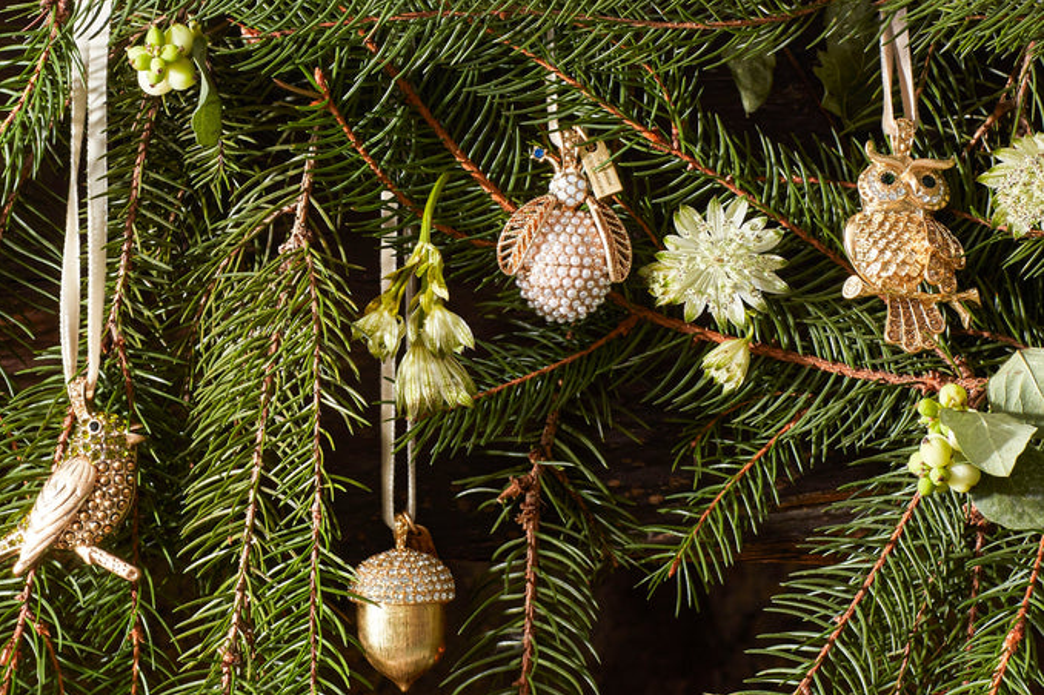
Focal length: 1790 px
the rhinestone acorn cap at (403, 575) camera depth (inches): 18.0
the gold owl ornament at (904, 242) camera distance (inches): 16.9
Euclidean distance the gold owl ornament at (904, 242) to the white flower at (717, 263) (inches): 1.8
distance camera to the spot at pixel (675, 125) (inches): 17.8
